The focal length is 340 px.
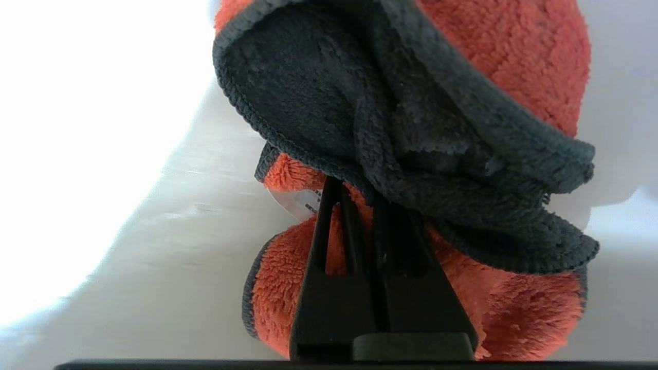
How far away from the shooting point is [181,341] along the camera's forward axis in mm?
160

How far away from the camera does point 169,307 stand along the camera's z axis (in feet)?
0.52
